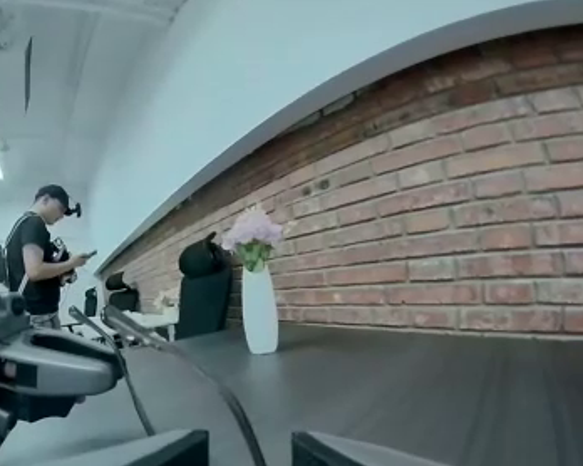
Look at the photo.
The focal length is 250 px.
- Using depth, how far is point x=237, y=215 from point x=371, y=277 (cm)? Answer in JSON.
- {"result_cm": 67.4}
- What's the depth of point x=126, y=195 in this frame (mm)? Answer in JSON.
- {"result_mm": 1947}
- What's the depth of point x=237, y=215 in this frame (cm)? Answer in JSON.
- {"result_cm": 115.2}
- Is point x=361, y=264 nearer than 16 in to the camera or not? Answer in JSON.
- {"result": false}
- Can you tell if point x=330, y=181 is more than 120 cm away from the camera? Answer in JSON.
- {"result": false}
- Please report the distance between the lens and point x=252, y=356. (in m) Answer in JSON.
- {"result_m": 0.492}
